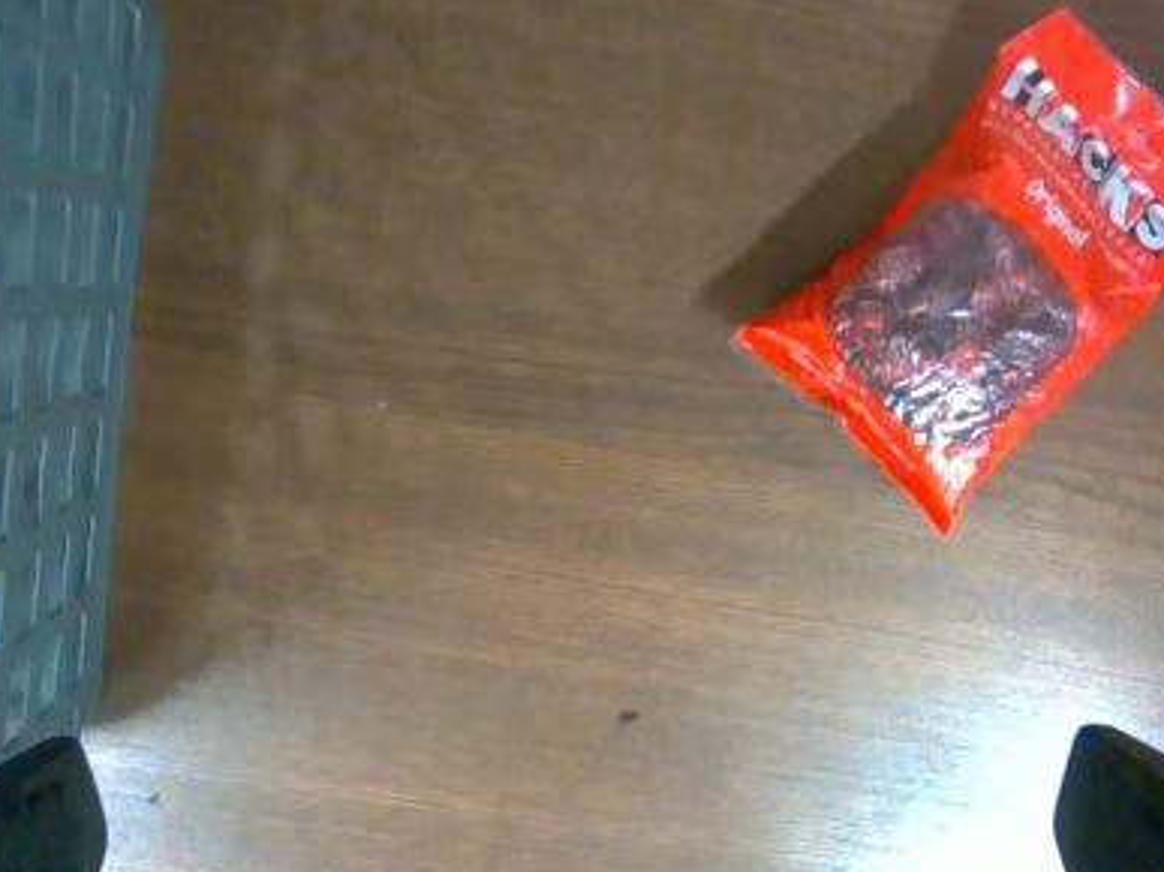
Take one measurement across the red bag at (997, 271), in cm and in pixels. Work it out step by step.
Real size ≈ 16.1 cm
Edges: (849, 429), (1158, 100)
Size in pixels = √((1158 - 849)² + (429 - 100)²) = 451 px
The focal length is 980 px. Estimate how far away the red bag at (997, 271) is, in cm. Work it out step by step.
Depth = focal length · real size / size in pixels = 980 · 16.1 / 451 = 35.0 cm
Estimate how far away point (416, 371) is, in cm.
39.0
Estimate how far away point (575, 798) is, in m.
0.413
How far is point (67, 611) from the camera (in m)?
0.360
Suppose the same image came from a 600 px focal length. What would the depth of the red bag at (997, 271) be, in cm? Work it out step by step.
Depth = focal length · real size / size in pixels = 600 · 16.1 / 451 = 21.4 cm
